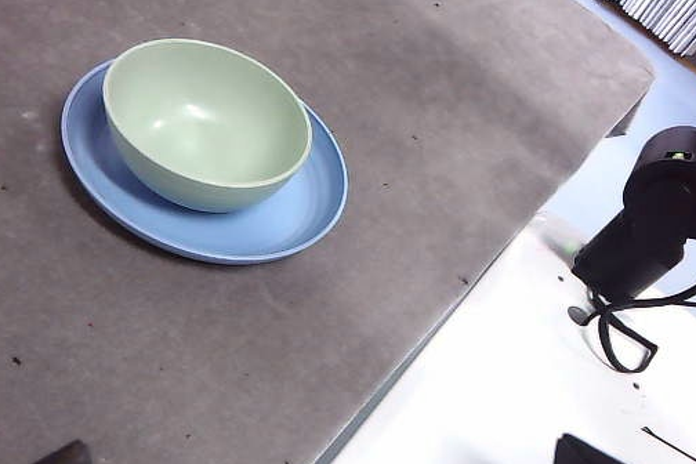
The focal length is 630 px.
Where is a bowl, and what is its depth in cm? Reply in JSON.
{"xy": [209, 127], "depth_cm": 47.1}
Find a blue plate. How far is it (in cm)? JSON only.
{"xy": [269, 231], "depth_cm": 44.9}
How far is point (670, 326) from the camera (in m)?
0.566
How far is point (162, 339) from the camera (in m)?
0.374
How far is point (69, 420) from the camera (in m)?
0.328
